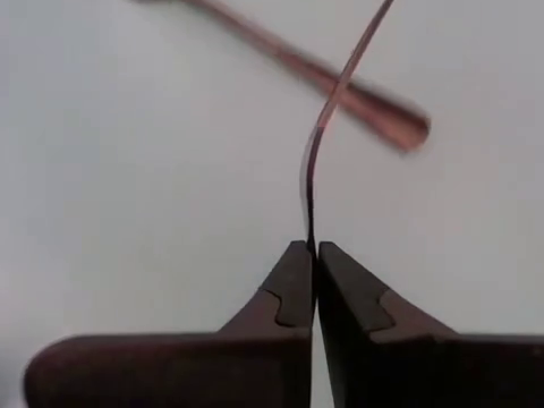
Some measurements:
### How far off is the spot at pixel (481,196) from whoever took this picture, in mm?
158 millimeters

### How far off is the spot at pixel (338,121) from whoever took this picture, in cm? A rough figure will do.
17 centimeters

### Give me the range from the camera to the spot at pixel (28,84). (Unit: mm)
180 millimeters

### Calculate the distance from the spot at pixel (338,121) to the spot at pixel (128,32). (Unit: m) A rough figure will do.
0.11 meters

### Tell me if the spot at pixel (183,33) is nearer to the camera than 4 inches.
nope

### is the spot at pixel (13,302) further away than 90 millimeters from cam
yep

